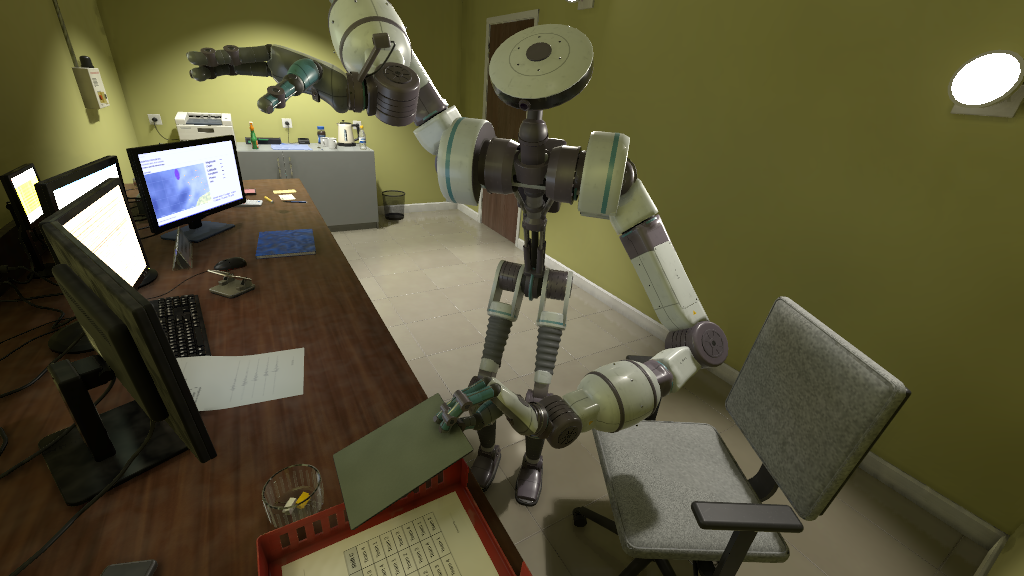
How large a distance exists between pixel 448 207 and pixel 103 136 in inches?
125.10

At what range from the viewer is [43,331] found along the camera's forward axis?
45.69 inches

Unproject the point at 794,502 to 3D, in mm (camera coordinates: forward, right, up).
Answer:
(1057, 718, -545)

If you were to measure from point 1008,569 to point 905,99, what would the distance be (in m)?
1.590

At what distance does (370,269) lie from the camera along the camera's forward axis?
11.446 feet

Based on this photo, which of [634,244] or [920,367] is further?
[920,367]

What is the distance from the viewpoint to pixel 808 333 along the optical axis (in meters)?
1.085

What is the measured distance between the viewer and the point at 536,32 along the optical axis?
99.0 cm

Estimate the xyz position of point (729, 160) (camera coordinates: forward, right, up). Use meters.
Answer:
(2.235, 1.169, 0.685)

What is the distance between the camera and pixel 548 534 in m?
1.526

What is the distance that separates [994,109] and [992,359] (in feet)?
2.892

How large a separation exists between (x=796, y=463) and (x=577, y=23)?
3098 mm

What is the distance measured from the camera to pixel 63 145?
2.120 m

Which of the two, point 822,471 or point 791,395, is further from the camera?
point 791,395

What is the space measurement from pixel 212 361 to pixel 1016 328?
2574mm

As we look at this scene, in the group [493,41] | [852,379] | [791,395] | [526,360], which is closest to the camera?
[852,379]

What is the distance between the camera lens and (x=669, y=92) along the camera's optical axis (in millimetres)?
2479

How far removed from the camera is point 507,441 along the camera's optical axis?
75.25 inches

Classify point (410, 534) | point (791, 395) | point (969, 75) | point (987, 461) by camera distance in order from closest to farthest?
point (410, 534)
point (791, 395)
point (969, 75)
point (987, 461)

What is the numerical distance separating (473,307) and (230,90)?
10.004 feet

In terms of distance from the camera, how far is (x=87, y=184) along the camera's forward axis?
1.283 meters

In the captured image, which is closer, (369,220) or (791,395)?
(791,395)

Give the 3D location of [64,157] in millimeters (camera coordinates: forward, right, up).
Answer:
(2105, -2265, 661)
